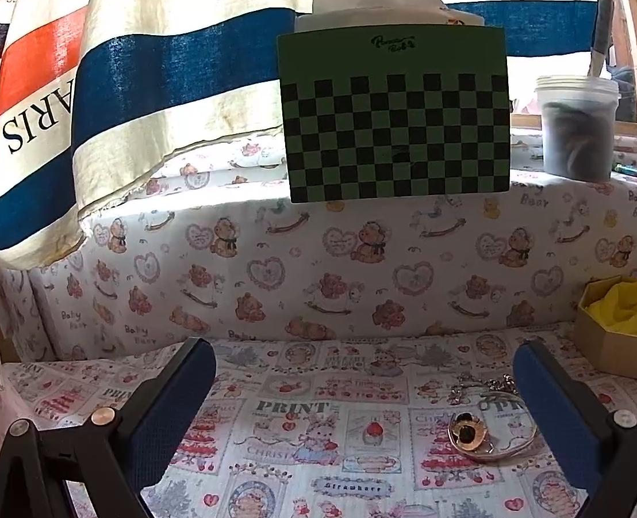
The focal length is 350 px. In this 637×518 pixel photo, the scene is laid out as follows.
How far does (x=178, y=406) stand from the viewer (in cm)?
8.4

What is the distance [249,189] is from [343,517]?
0.932ft

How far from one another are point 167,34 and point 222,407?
30.3 cm

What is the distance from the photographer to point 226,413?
24.2 centimetres

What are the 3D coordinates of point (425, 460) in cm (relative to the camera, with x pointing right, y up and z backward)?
(6.1, -12.4, -18.4)

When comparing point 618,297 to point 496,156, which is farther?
point 618,297

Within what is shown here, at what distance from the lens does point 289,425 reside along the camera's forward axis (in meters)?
0.227

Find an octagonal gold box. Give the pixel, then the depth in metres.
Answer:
(628,342), 0.187 metres

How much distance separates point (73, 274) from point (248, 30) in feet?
1.133

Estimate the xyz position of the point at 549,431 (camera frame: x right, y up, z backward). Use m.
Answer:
(0.059, -0.047, -0.070)

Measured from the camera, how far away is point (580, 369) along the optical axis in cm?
22.1

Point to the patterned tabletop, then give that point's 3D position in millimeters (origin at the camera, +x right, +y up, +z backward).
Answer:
[306,487], at (-11, -132, -173)

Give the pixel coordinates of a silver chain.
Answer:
(490, 385)

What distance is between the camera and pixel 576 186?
24.8cm

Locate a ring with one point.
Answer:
[484, 435]

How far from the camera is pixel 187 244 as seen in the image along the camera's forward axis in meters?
0.320

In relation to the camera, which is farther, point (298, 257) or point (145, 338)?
point (145, 338)

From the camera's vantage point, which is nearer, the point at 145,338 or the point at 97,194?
the point at 97,194

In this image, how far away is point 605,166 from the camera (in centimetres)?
25.1

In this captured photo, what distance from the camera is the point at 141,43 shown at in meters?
0.201

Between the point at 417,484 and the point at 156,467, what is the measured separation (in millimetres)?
157
